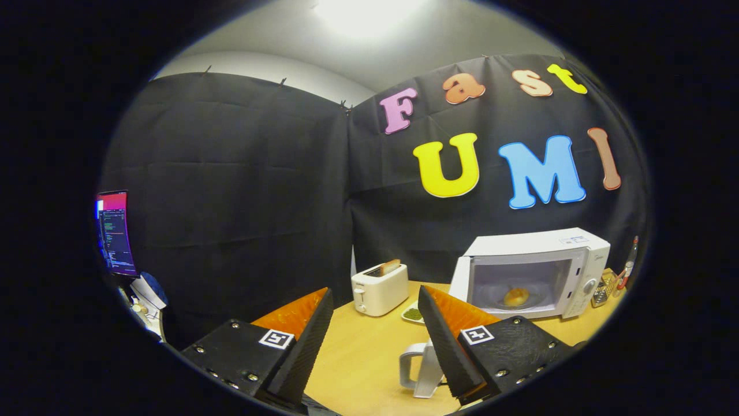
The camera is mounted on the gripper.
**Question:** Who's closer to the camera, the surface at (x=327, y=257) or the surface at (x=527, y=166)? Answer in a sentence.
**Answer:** It's the surface at (x=527, y=166).

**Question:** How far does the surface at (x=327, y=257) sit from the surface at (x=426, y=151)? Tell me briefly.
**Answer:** About 77.9 cm, straight-line.

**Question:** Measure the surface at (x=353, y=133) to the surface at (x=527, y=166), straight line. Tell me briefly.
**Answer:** About 100.5 cm apart.

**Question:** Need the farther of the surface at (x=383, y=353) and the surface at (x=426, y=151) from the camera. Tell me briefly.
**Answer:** Looks like the surface at (x=426, y=151).

